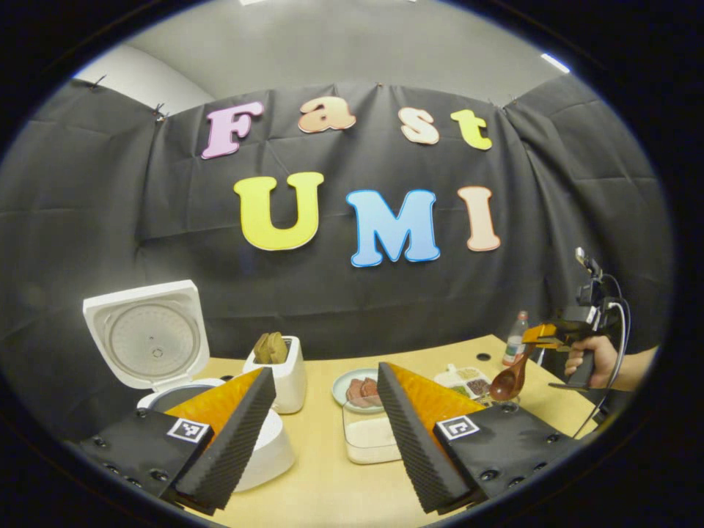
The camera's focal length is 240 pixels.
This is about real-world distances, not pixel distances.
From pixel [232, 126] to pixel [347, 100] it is 22.0 inches.
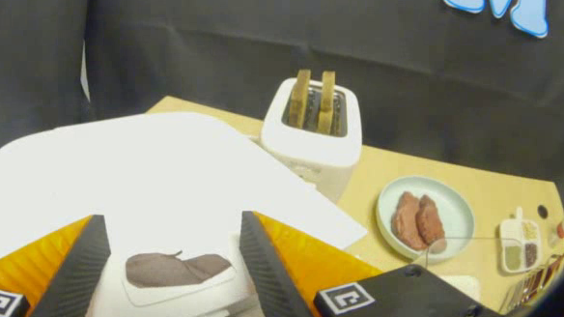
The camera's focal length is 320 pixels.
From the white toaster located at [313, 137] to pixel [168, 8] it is 22.1 inches.
